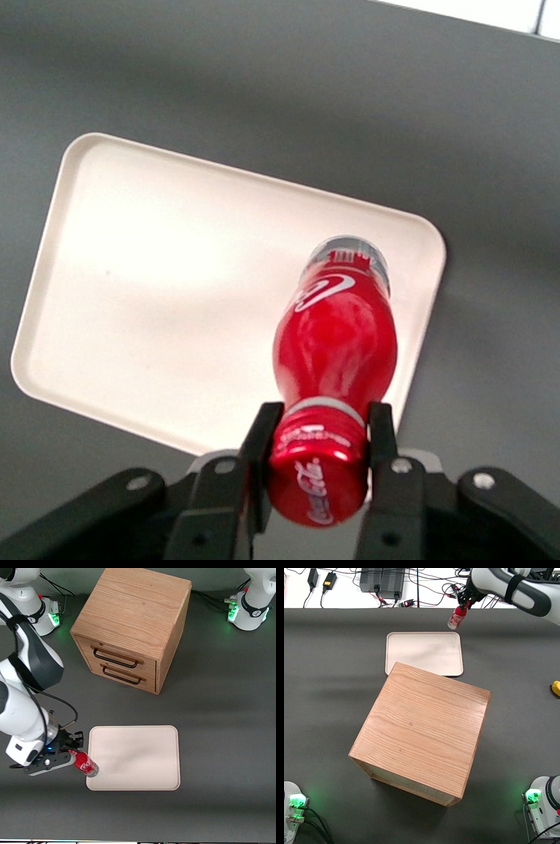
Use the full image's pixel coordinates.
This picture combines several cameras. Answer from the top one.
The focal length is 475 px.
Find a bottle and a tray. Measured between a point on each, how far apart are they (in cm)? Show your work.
Bottle: at (332, 334), depth ≈ 17.3 cm
Tray: at (159, 292), depth ≈ 45.6 cm
Offset across the image ≈ 17.7 cm
Depth offset = 45.6 − 17.3 = 28.3 cm
Total distance = √(offset across the image² + depth offset²) = √(17.7² + 28.3²) = 33.4 cm
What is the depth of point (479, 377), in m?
0.42
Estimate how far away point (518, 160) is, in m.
0.42
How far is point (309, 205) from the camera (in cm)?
44.3
